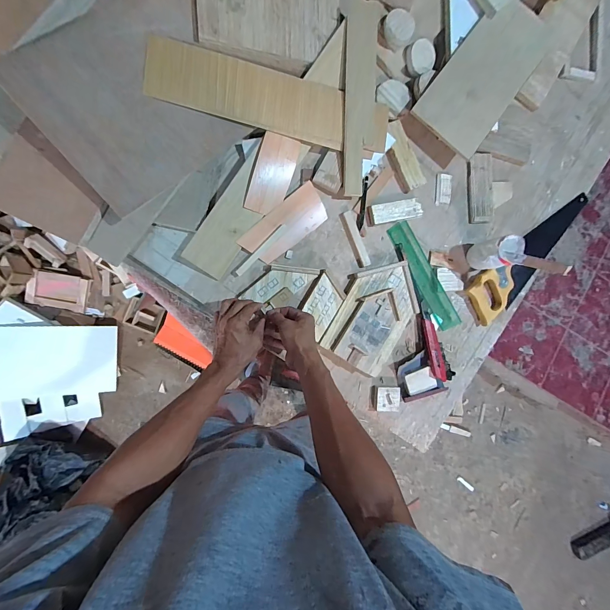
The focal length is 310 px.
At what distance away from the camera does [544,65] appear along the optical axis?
70.0cm

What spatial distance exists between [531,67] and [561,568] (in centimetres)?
206.2

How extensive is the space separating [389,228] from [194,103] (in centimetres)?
44.3

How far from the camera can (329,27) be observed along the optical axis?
611 millimetres

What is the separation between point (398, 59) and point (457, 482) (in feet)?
5.362

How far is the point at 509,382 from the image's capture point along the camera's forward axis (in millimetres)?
1371

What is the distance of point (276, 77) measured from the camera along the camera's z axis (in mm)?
578

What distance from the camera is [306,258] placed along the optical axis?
64.4 cm

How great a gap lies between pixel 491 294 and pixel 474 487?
1200 mm

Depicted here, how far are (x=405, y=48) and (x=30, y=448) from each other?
170.2cm

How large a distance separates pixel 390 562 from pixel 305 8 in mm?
870

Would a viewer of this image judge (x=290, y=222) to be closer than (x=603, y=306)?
Yes

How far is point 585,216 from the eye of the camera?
4.876 feet

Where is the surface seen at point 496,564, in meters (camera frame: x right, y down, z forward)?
(0.887, 1.199, 1.420)

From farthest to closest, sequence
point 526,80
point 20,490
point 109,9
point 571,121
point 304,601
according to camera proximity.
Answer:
point 20,490
point 571,121
point 526,80
point 109,9
point 304,601

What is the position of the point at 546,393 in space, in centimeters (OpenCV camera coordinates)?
(108.2, 39.8, 137.7)

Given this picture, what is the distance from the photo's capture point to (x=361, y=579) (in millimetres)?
239

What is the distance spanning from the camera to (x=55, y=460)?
1.149m

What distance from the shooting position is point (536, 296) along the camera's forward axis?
1.393m

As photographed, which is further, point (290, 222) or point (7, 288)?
point (7, 288)

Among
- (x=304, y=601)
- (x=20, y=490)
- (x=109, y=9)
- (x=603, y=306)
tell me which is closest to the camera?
(x=304, y=601)

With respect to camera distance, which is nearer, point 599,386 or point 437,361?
point 437,361

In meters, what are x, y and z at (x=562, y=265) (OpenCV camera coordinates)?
(1.165, -0.180, 1.390)
